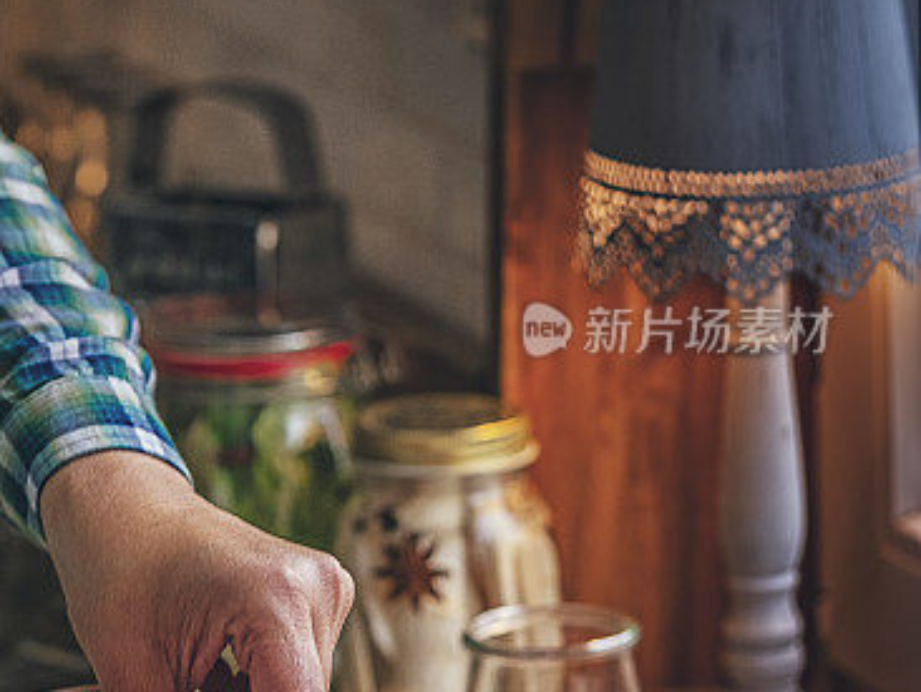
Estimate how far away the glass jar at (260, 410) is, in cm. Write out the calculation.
Edge pixels: (277, 320), (277, 537)
True size ≈ 14.3 cm
Apparent size = 537 - 320 = 217 px
Focal length ≈ 2350 px
Distance from the camera = focal length * true size / apparent size = 2350 * 14.3 / 217 = 154.9 cm
